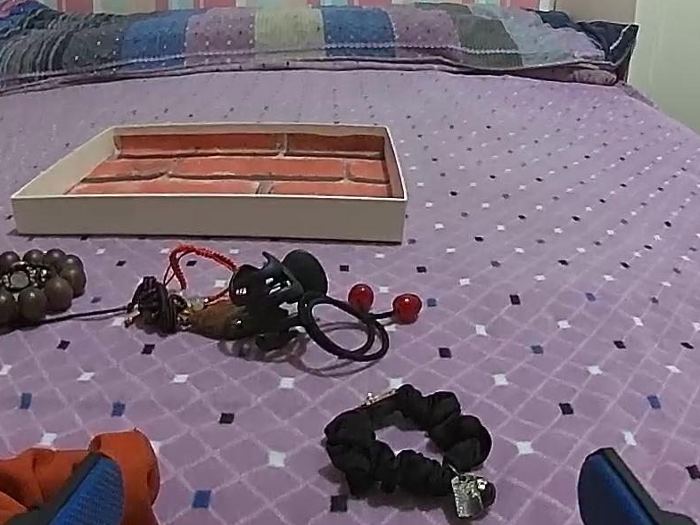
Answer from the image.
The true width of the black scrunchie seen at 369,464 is 6.8 cm.
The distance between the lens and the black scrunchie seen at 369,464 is 20.1 cm.
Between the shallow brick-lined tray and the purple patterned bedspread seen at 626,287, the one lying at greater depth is the shallow brick-lined tray.
